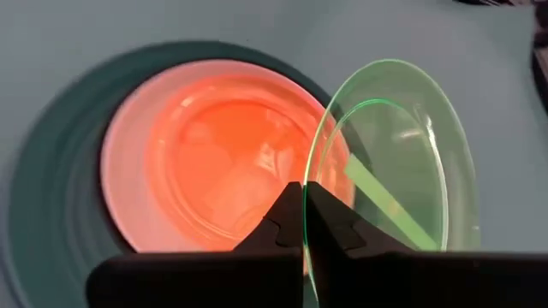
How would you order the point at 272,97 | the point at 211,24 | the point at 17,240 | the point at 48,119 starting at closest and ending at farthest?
the point at 17,240 → the point at 48,119 → the point at 272,97 → the point at 211,24

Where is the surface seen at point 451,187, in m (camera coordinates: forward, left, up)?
(0.302, -0.196, -0.039)

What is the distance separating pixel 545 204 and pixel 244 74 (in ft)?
1.27

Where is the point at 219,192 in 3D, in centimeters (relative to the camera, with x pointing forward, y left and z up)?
(19.4, 3.8, -2.7)

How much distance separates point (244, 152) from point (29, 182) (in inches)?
5.09

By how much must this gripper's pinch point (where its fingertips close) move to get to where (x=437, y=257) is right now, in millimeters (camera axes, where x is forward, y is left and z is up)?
(-74, -11, 5)

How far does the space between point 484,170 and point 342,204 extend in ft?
1.10

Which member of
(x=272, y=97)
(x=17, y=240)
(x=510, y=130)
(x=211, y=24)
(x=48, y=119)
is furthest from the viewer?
(x=510, y=130)

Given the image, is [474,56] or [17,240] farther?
[474,56]

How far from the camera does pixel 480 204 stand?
30.4cm

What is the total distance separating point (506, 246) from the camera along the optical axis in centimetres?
28.7

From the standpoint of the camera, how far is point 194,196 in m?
0.19

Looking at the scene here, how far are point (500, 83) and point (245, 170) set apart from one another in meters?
0.44

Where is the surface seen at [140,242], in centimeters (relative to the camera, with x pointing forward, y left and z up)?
(15.7, 7.5, -5.1)

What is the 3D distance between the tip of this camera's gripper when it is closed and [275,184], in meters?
0.10

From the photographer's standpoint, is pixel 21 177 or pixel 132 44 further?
pixel 132 44

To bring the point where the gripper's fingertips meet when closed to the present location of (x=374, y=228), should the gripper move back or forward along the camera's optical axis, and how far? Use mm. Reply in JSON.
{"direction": "back", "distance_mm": 40}

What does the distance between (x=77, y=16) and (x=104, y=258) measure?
9.39 inches

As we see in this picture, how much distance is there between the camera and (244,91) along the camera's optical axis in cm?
23.0

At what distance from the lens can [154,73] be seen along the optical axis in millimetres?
213

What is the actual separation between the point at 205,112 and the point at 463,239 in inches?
11.00

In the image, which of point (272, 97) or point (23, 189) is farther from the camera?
point (272, 97)

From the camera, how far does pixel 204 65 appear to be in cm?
22.2

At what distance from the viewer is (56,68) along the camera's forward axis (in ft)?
0.76

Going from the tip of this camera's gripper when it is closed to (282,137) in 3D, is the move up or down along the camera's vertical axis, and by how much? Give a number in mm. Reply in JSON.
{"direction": "up", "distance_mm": 31}

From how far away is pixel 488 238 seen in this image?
11.27 inches

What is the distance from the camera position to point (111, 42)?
0.26m
